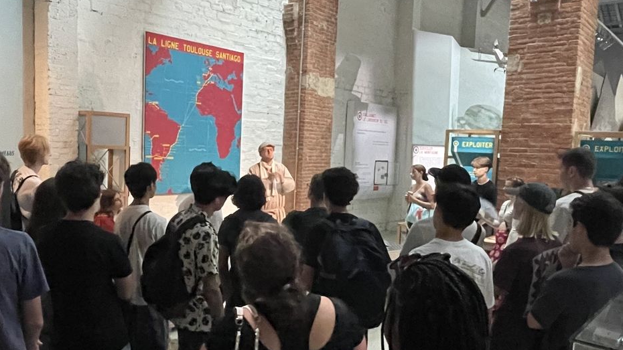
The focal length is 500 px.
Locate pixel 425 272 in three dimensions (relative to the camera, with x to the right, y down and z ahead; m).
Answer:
(0.23, 0.20, 1.02)

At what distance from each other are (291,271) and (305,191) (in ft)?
19.9

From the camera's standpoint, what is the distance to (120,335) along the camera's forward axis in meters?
2.02

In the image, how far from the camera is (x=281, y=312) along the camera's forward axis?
4.02 ft

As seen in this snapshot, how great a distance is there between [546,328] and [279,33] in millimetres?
5929

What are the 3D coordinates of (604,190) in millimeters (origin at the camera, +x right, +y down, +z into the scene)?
(1505, 81, 2652)

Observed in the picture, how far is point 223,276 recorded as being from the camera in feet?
8.56

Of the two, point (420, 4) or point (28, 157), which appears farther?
point (420, 4)

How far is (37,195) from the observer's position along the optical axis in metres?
2.24

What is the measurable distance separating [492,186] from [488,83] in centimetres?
611

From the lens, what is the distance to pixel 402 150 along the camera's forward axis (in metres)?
10.1

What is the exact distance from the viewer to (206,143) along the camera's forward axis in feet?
20.3

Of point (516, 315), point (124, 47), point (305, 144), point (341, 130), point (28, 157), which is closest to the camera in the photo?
point (516, 315)

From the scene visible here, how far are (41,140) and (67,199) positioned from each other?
1547 millimetres

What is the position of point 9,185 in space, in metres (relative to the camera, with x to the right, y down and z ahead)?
(-1.92, 0.07, 3.12)

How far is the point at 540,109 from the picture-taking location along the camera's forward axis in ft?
18.6

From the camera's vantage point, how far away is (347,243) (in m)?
2.44

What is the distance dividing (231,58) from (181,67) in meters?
0.80

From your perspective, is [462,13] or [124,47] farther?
[462,13]

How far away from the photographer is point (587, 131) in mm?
5558

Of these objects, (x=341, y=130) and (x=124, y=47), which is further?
(x=341, y=130)

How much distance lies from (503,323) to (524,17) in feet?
14.7

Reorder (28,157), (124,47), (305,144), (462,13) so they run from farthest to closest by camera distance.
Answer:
(462,13)
(305,144)
(124,47)
(28,157)
